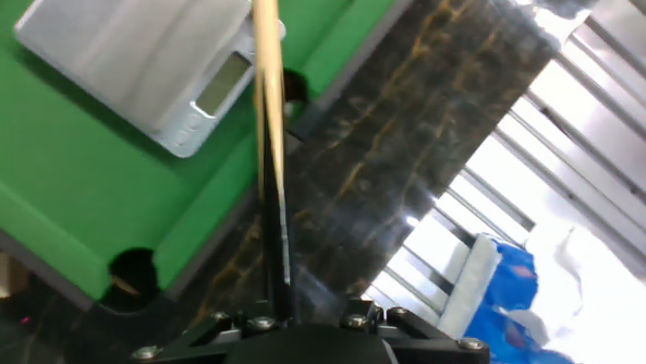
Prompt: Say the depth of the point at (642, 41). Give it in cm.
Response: About 40.2 centimetres

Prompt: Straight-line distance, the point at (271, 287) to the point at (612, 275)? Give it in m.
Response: About 0.261 metres

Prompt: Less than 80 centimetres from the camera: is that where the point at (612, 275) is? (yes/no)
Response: Yes

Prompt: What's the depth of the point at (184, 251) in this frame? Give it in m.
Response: About 0.295 metres

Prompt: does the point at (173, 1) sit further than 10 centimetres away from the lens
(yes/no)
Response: Yes

